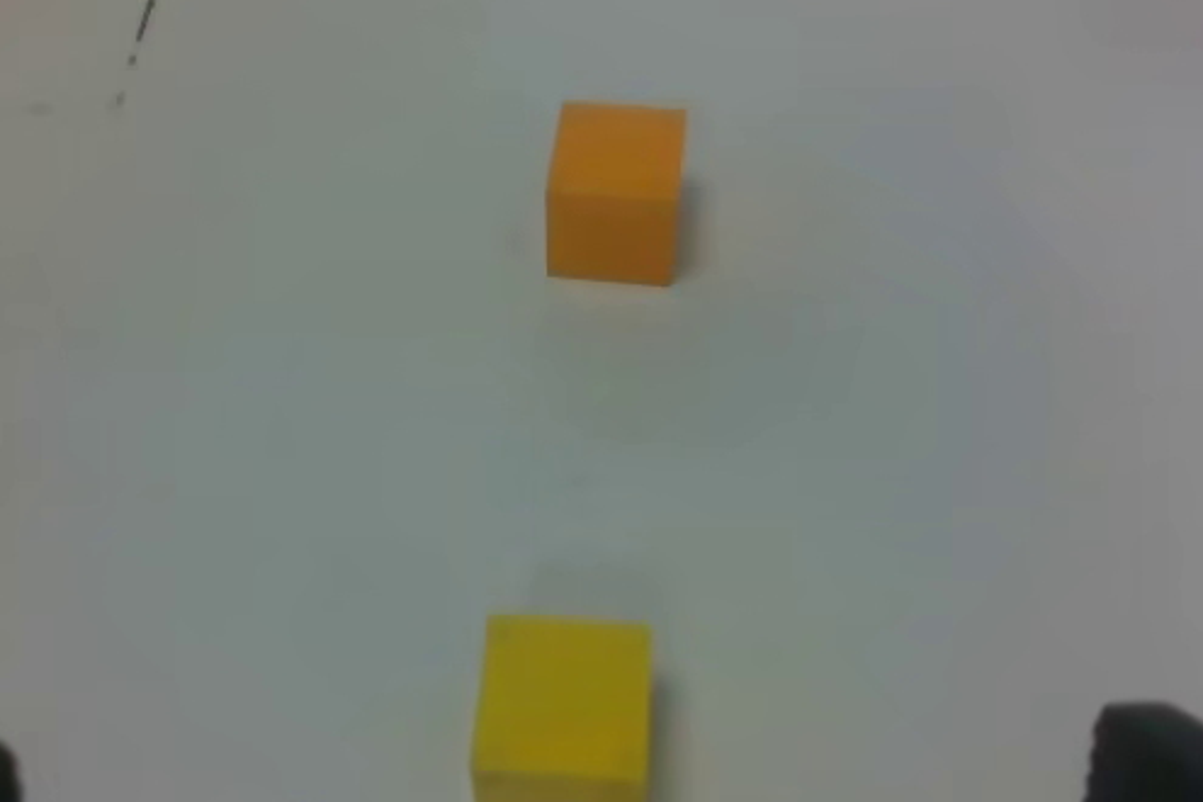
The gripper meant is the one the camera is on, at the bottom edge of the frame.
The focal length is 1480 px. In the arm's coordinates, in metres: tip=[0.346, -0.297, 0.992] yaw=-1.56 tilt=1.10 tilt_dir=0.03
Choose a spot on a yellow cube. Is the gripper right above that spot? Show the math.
Yellow cube: at (562, 725)
Where the gripper would land: below the picture
Offset right in the picture: about 0.014 m
Offset up in the picture: about 0.086 m
Picture right, in the arm's axes = (cos(yaw), sin(yaw)) = (cos(-1.56), sin(-1.56)) = (0.011, -1.000)
Picture up, in the arm's axes = (-sin(yaw), cos(yaw)) = (1.000, 0.011)
Move = offset right * picture right + offset up * picture up = 0.014 * (0.011, -1.000) + 0.086 * (1.000, 0.011) = (0.086, -0.013) m
Target = tip + move = (0.346, -0.297) + (0.086, -0.013) = (0.432, -0.310) m
Distance to move = sqrt(0.086^2 + (-0.013)^2) = 0.087 m
Lined up (within 0.02 m)? 0.087 >= 0.02, so no
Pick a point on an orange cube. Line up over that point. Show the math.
Orange cube: at (618, 193)
Where the gripper would land: below the picture
Offset right in the picture: about 0.033 m
Offset up in the picture: about 0.228 m
Picture right, in the arm's axes = (cos(yaw), sin(yaw)) = (cos(-1.56), sin(-1.56)) = (0.011, -1.000)
Picture up, in the arm's axes = (-sin(yaw), cos(yaw)) = (1.000, 0.011)
Move = offset right * picture right + offset up * picture up = 0.033 * (0.011, -1.000) + 0.228 * (1.000, 0.011) = (0.228, -0.030) m
Target = tip + move = (0.346, -0.297) + (0.228, -0.030) = (0.574, -0.327) m
Distance to move = sqrt(0.228^2 + (-0.030)^2) = 0.230 m
Already lined up (within 0.02 m)? 0.230 >= 0.02, so no
